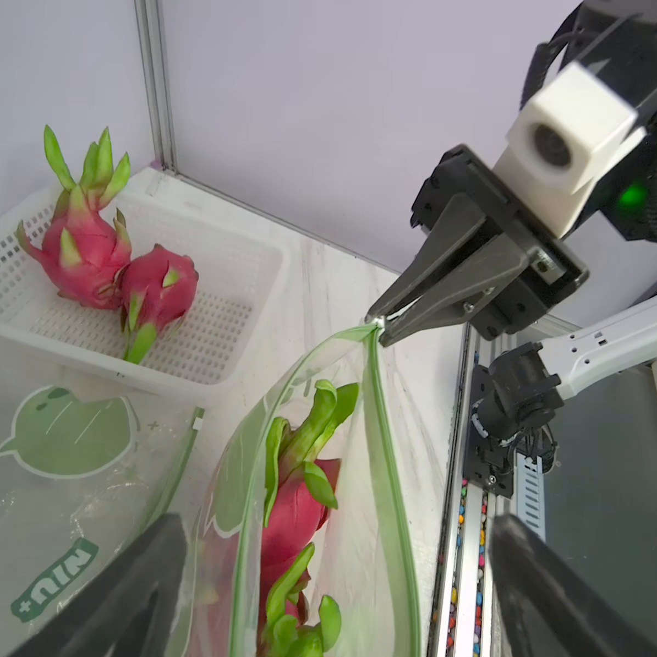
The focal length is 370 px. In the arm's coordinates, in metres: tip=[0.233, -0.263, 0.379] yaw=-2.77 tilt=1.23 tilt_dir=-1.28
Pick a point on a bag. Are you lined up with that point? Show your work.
Bag: pixel (1, 464)
Where the gripper would land if lowered straight down: (263, 654)
Offset right in the picture: about -0.242 m
Offset up in the picture: about 0.108 m
Picture right, in the arm's axes = (cos(yaw), sin(yaw)) = (cos(-2.77), sin(-2.77)) = (-0.932, -0.363)
Picture up, in the arm's axes = (-sin(yaw), cos(yaw)) = (0.363, -0.932)
Move = offset right * picture right + offset up * picture up = -0.242 * (-0.932, -0.363) + 0.108 * (0.363, -0.932) = (0.265, -0.013) m
Target = tip + move = (0.233, -0.263) + (0.265, -0.013) = (0.498, -0.276) m
Distance to move = sqrt(0.265^2 + (-0.013)^2) = 0.265 m
Lined up (within 0.02 m)? 0.265 >= 0.02, so no
